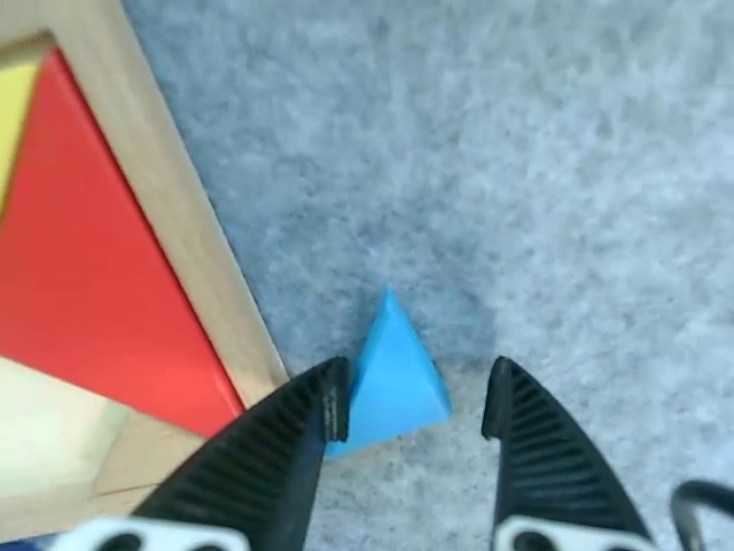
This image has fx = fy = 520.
1. Estimate the real-world distance between the spot at [233, 163] and the square wooden tray near [172, 217]. A rough figure will do.
~17 mm
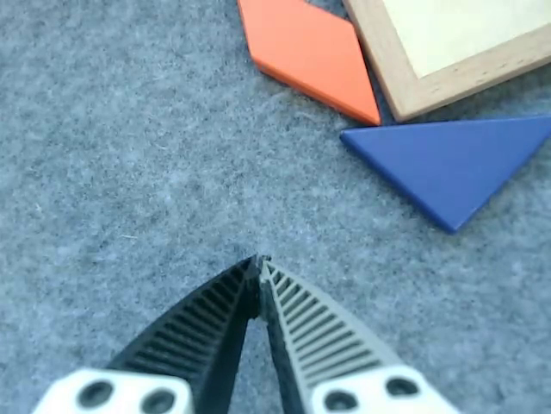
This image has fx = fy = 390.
2. Estimate the real-world distance between the dark blue triangle near [456, 168] and the spot at [261, 251]. A rough figure will do.
~69 mm
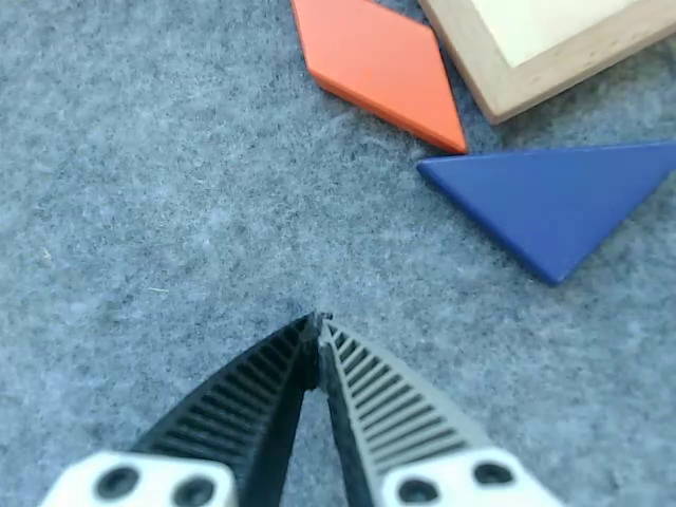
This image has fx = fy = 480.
3. Estimate the real-world distance between the orange parallelogram near [375, 63] and the blue triangle near [560, 202]. A rough figure will do.
~61 mm
